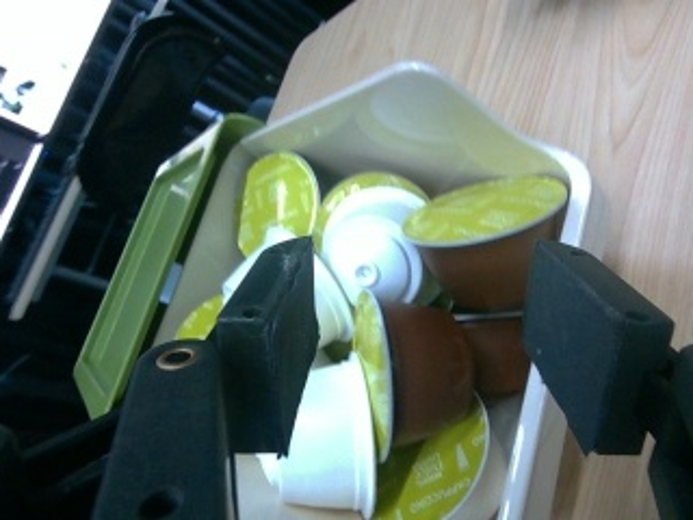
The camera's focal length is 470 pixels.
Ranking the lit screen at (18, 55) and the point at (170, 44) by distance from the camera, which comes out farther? the lit screen at (18, 55)
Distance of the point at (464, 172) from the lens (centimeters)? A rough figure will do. ~18 centimeters
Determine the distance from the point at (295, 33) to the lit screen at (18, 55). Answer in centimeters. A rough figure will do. ~115 centimeters
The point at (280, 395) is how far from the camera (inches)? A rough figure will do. ~3 inches
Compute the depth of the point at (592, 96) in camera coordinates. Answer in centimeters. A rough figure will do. ~22 centimeters
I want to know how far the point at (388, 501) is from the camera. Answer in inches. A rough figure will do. ~6 inches
